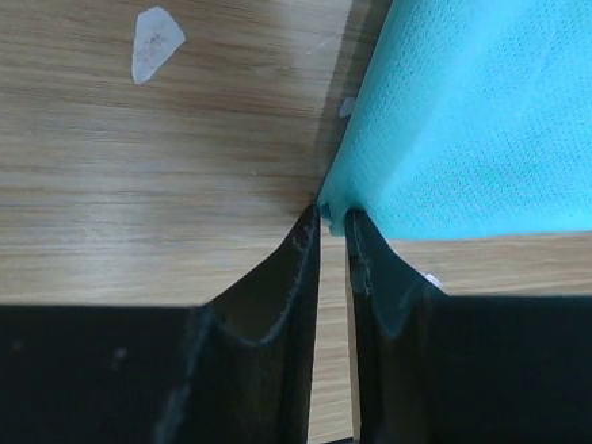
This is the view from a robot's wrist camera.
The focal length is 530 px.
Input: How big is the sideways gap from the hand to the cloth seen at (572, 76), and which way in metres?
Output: right by 0.062 m
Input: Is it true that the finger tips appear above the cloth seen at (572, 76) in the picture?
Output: no
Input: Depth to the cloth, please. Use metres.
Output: 0.138 m
